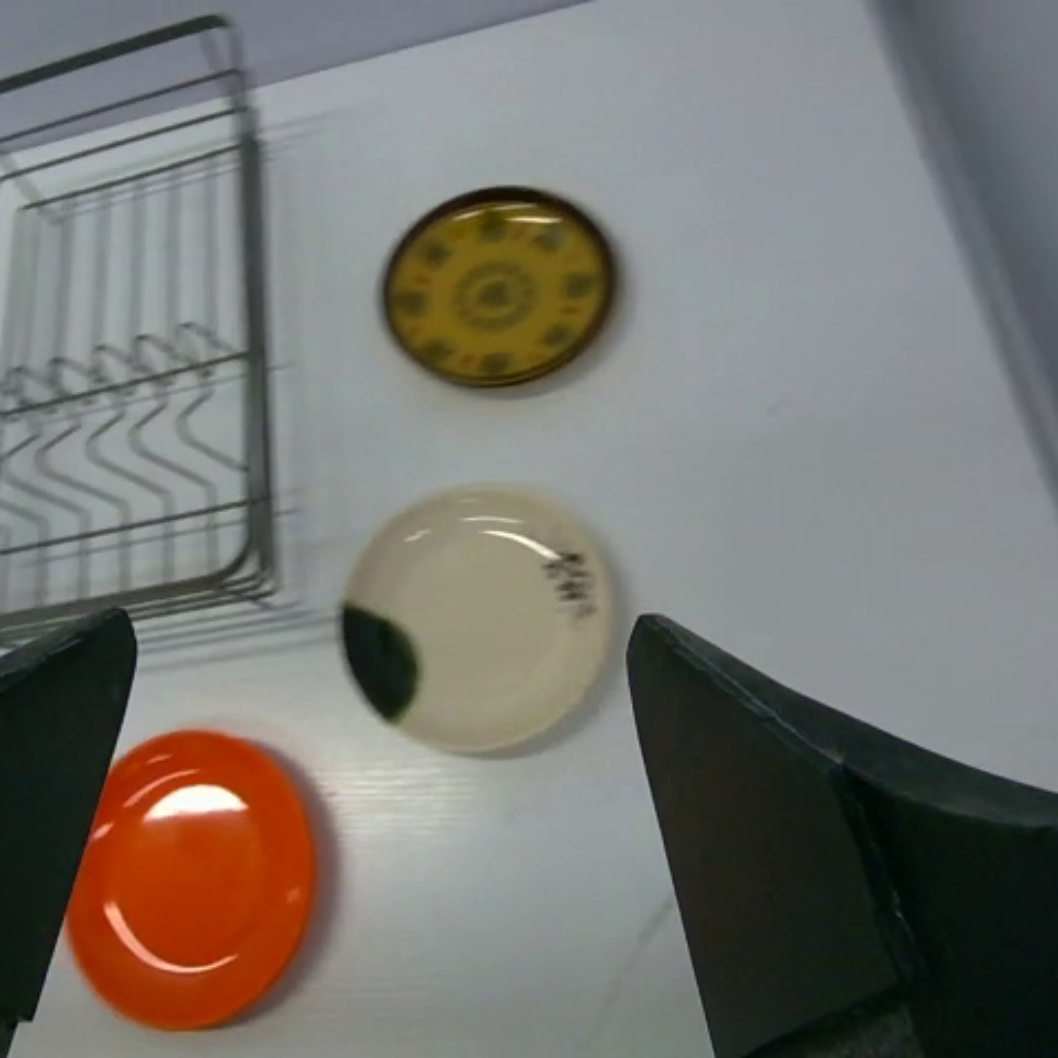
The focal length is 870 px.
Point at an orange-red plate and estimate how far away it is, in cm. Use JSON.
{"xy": [197, 878], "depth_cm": 47.9}
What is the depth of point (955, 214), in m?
0.52
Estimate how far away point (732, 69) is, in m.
0.59
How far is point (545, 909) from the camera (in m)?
0.44
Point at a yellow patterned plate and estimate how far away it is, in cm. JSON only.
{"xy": [499, 287], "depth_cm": 56.4}
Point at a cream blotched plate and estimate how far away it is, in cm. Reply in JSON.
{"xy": [479, 618], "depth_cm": 49.6}
